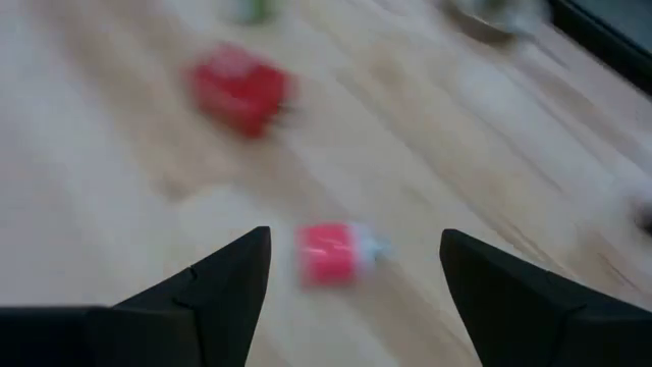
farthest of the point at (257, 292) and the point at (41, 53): the point at (41, 53)
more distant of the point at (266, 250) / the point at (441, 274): the point at (441, 274)
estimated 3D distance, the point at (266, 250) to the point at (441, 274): 0.147 metres
